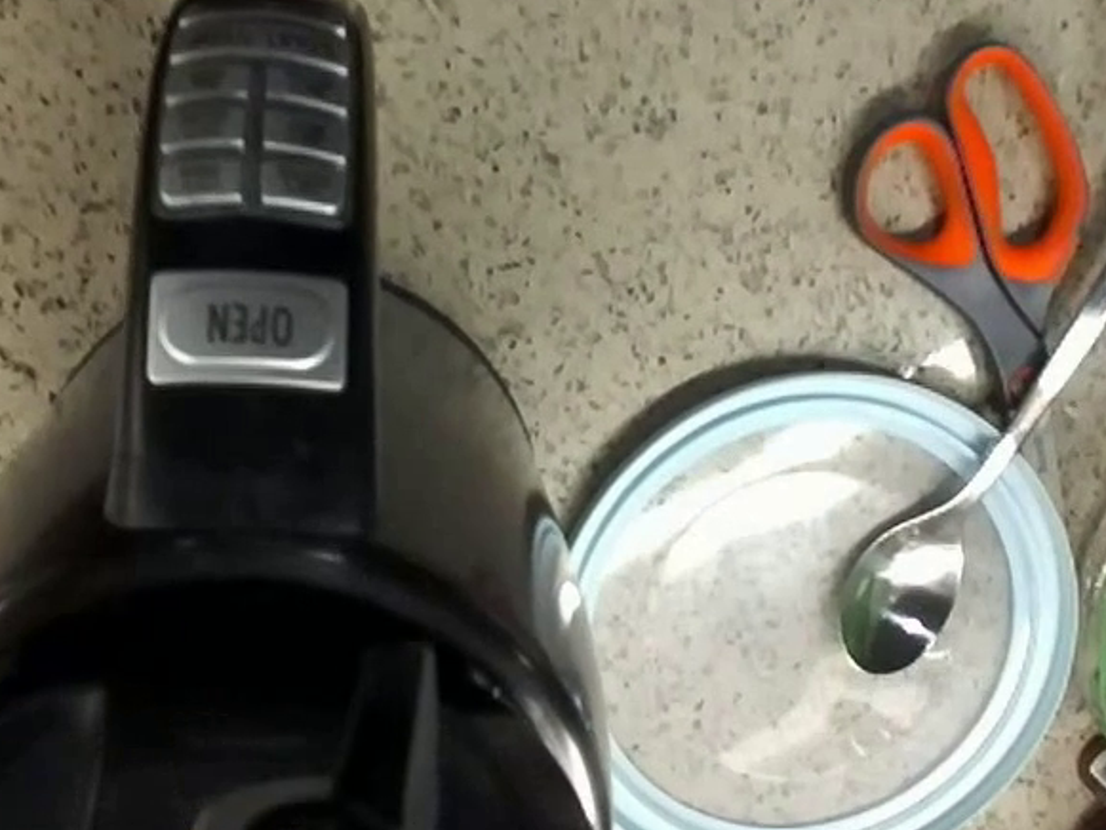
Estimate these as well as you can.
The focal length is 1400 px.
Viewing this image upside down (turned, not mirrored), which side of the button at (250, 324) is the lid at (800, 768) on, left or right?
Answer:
Left
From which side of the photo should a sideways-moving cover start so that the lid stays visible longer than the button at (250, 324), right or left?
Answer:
Left
